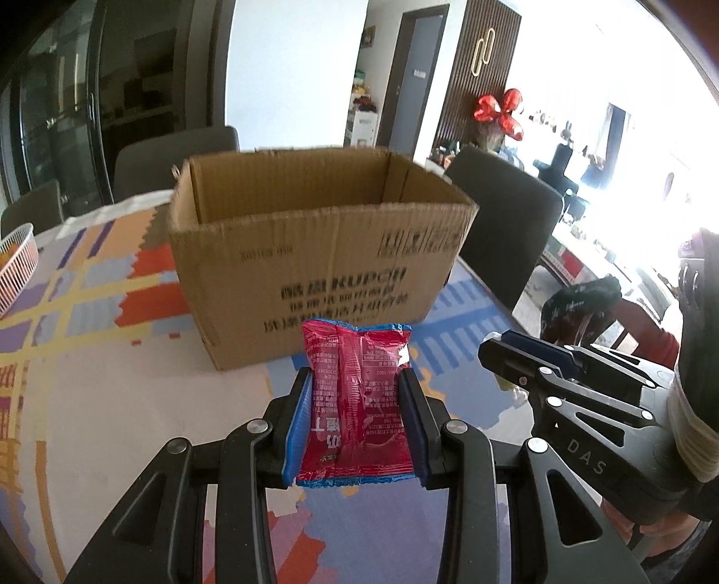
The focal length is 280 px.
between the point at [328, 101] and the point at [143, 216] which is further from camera the point at [328, 101]
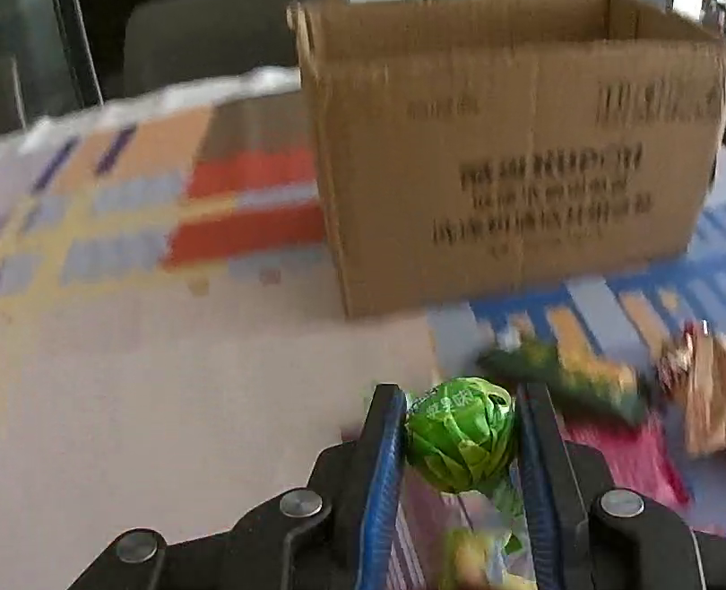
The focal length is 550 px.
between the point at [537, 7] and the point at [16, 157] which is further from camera the point at [16, 157]
